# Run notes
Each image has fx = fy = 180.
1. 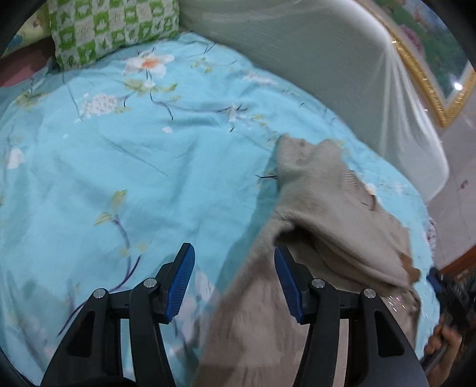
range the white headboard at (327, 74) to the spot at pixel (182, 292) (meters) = 0.505
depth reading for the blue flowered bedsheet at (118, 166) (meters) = 0.139
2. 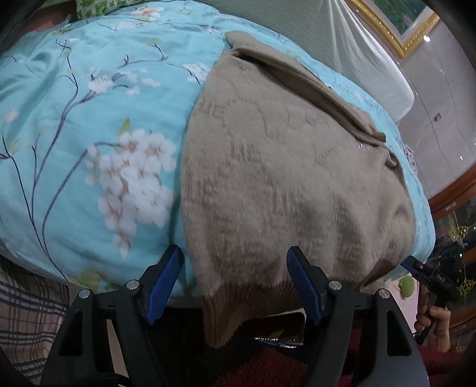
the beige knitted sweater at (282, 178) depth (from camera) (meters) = 0.149
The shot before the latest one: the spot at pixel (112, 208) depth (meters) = 0.120
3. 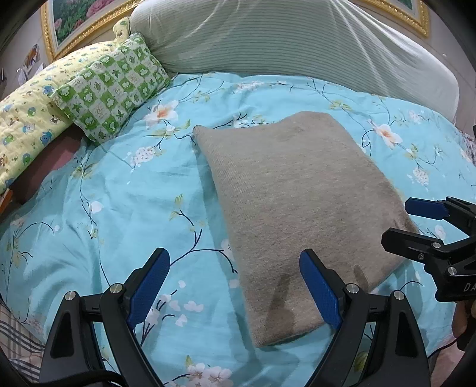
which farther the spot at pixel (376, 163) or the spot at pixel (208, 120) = spot at pixel (208, 120)
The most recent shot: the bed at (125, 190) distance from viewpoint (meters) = 0.247
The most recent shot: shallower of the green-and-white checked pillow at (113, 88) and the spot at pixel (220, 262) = spot at pixel (220, 262)
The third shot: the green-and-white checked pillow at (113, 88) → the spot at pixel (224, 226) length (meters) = 0.437
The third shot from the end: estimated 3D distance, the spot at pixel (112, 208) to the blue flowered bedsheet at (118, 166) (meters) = 0.042
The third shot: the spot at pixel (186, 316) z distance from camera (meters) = 0.150
